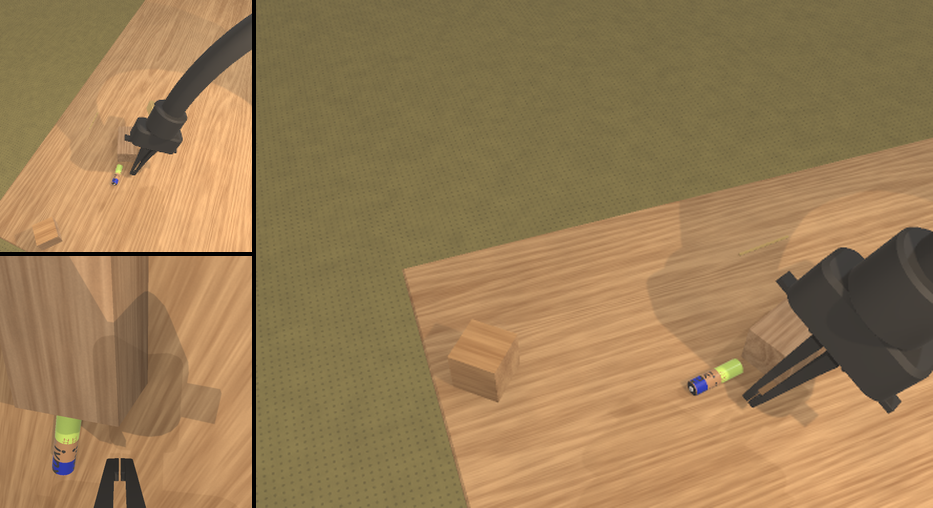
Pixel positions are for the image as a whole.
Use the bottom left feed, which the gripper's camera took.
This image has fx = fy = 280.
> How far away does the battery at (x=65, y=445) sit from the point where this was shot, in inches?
about 6.2 inches
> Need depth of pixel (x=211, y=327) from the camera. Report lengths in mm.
about 117 millimetres
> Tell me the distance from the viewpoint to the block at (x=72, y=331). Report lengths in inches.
about 3.7 inches
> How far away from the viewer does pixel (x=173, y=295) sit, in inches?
about 4.6 inches
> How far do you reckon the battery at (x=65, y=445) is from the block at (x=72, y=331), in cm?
about 8.5 centimetres
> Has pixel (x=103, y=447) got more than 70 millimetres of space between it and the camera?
yes
